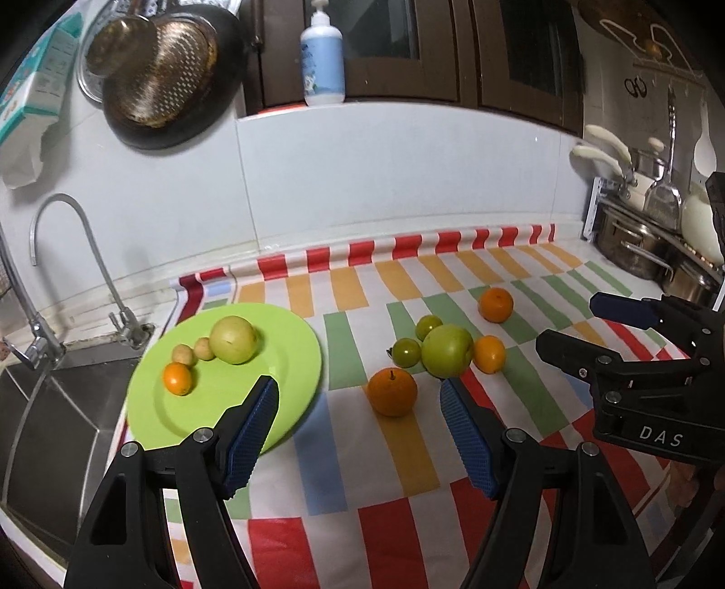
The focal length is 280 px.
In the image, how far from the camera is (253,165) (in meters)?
0.331

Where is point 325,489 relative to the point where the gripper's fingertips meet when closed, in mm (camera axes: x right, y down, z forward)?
(-24, 96, 39)

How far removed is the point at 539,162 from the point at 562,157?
0.251 feet

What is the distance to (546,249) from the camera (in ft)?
1.508

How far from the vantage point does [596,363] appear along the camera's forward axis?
91 mm

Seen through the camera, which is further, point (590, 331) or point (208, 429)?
point (590, 331)

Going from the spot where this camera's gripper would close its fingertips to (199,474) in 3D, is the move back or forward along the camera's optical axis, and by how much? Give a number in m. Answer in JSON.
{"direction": "back", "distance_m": 0.076}

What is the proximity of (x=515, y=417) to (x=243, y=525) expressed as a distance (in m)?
0.235

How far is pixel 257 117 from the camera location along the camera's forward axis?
292 mm

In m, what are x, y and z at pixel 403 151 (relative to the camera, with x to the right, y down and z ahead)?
(0.067, -0.233, 0.364)

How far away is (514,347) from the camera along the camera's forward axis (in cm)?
26.9

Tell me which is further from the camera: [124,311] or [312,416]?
[124,311]

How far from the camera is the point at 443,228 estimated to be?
1.459 feet

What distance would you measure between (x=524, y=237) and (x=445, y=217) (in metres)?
0.184

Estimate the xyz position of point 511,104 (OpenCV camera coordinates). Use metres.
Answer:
(0.307, -0.409, 0.385)

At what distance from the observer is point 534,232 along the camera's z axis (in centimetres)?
46.6

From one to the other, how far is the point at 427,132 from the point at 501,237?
9.25 inches

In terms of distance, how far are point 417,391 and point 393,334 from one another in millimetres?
93

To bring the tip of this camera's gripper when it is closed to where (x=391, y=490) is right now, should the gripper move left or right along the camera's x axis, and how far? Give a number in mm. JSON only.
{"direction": "right", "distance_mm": 23}

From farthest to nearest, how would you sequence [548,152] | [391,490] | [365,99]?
1. [548,152]
2. [365,99]
3. [391,490]

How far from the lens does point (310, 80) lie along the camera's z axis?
286mm

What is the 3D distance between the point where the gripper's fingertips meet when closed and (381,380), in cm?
8.6

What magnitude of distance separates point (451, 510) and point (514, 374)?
14.8cm

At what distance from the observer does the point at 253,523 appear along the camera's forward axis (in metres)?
0.144

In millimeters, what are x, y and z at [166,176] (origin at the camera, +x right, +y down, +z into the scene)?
(-279, -191, 300)

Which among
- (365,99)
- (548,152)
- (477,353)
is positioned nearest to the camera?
(477,353)
